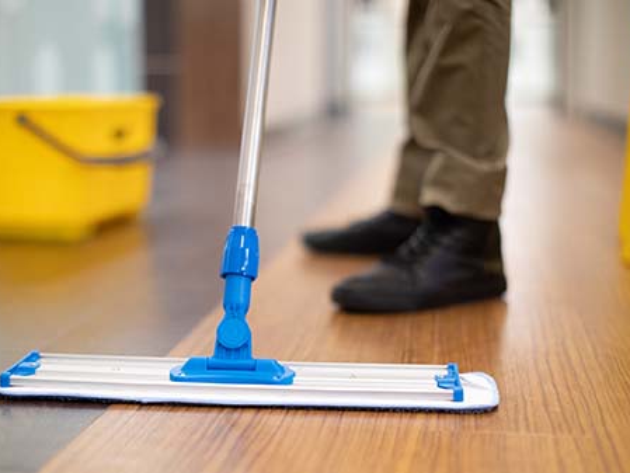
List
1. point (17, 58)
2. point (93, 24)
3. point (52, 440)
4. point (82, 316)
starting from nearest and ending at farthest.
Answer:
point (52, 440), point (82, 316), point (17, 58), point (93, 24)

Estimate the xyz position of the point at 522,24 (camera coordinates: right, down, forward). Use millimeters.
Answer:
(1857, -1897, 8065)

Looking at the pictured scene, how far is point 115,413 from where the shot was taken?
81 cm

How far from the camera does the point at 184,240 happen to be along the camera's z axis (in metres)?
1.73

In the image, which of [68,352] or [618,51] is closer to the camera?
[68,352]

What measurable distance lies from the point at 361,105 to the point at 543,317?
721 cm

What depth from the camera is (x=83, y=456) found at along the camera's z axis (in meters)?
0.71

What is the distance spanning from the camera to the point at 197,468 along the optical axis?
69cm

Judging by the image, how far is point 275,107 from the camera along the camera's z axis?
4589mm

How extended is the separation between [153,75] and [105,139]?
2151mm

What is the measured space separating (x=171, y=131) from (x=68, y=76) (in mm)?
1380

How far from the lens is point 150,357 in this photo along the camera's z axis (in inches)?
37.9

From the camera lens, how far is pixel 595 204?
7.15 ft

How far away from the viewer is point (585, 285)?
1340 millimetres

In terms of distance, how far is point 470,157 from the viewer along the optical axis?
48.1 inches

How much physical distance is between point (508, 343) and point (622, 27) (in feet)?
12.8

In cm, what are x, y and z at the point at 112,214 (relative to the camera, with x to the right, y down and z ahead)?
(-43, -5, 187)

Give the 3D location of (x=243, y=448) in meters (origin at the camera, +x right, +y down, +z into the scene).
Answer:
(-0.06, 0.17, 0.73)

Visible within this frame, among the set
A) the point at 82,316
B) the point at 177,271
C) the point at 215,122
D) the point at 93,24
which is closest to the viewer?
the point at 82,316

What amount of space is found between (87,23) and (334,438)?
7.24 feet

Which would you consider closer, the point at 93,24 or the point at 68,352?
the point at 68,352

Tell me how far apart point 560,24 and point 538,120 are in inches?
80.3

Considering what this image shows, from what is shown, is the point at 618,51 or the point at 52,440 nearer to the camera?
the point at 52,440
